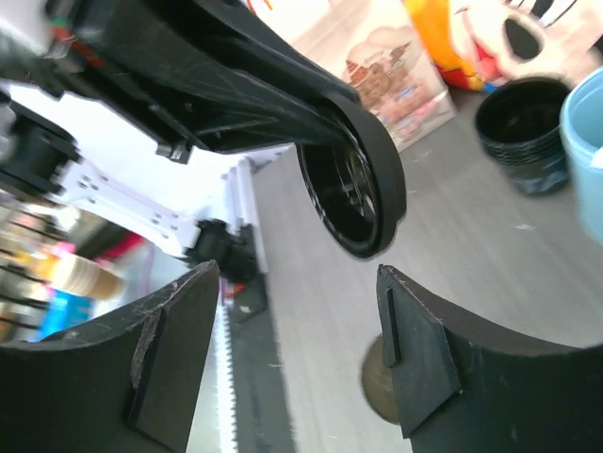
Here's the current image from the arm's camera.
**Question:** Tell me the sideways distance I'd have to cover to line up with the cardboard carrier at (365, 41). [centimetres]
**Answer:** 7.6 to the right

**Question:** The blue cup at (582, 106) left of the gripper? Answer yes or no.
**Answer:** no

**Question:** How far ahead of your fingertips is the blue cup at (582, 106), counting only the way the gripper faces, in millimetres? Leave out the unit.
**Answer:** 202

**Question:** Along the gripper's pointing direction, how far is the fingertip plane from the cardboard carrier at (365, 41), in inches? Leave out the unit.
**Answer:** 14.6

